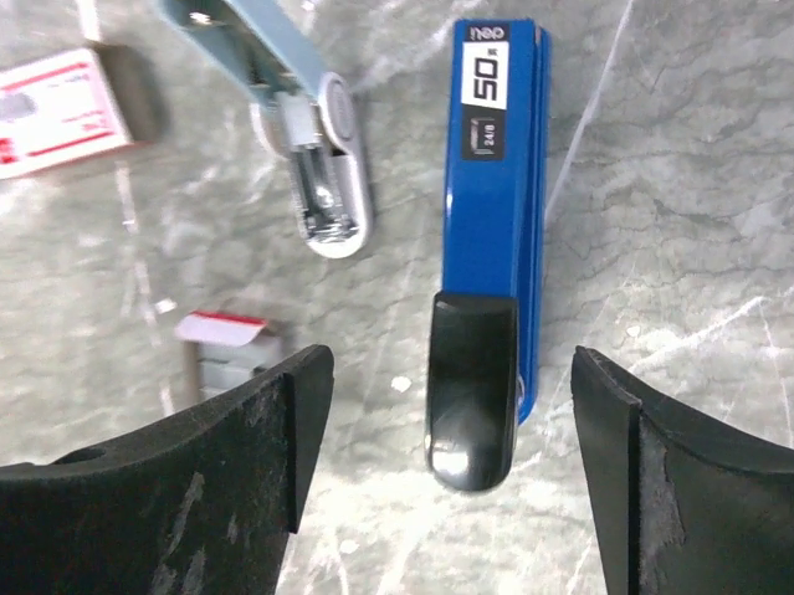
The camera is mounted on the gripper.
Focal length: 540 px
### Going 200 mm along the direction the fingers point: short of the red-and-white box at column 39, row 116 still?
No

### Give the straight-line distance between the stapler at column 244, row 32 and the tool tip.
107 mm

### Need the left-right offset of the red-and-white box at column 39, row 116 wrt the fingertips.
Left 163 mm

